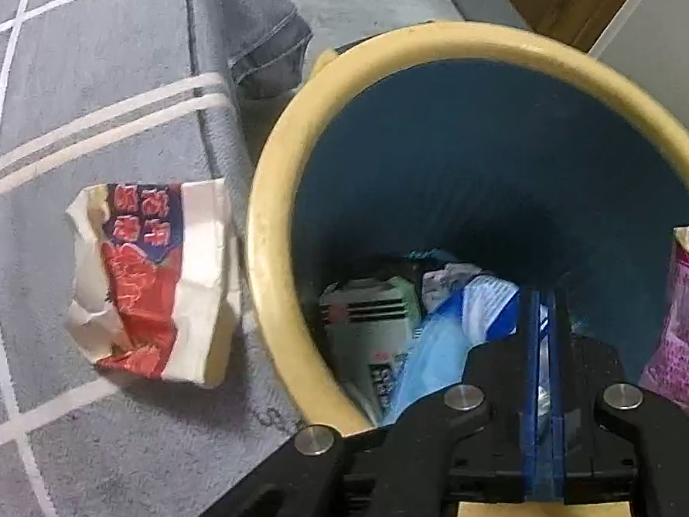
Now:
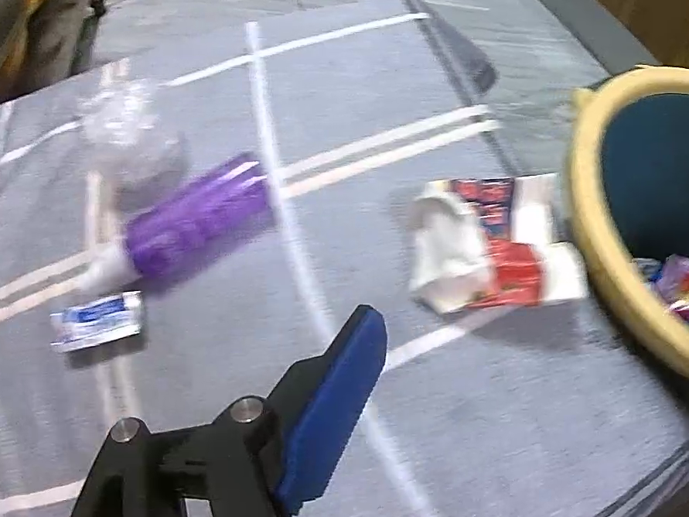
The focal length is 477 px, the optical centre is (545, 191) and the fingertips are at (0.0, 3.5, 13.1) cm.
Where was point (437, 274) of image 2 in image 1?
[67, 316]
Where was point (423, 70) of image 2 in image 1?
[164, 29]
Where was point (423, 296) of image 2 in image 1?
[72, 338]
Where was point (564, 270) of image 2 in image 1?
[191, 333]
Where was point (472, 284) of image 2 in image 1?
[104, 333]
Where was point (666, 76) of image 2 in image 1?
[461, 35]
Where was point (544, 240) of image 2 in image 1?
[210, 273]
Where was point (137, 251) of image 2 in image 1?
out of view
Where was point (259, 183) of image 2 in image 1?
out of view
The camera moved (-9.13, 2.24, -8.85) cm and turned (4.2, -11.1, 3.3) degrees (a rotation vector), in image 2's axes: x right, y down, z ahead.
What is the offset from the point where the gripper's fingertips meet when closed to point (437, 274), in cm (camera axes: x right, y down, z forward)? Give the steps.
In image 1: (67, 316)
Lens distortion: too large to triangulate
Depth ≈ 21.0 cm
Right of the camera ≈ -4.9 cm
Down from the camera ≈ 3.7 cm
From the fingertips = (right, down, depth) - fingertips = (-4.9, 3.7, 21.0) - (0.0, 3.5, 13.1) = (-4.9, 0.2, 7.9) cm
Would closing now pinch that exact spot? no
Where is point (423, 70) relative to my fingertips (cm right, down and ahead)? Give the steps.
In image 1: (164, 29)
Lens distortion: too large to triangulate
Depth ≈ 32.4 cm
Right of the camera ≈ -8.7 cm
Down from the camera ≈ -8.7 cm
From the fingertips = (right, down, depth) - fingertips = (-8.7, -8.7, 32.4) - (0.0, 3.5, 13.1) = (-8.7, -12.2, 19.3) cm
Would closing now pinch that exact spot? no
